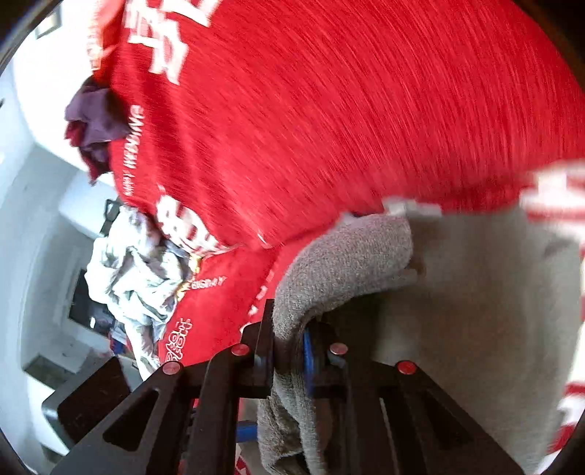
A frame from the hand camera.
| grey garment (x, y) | (347,255) |
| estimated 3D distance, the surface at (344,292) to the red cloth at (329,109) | 146mm |
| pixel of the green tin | not visible |
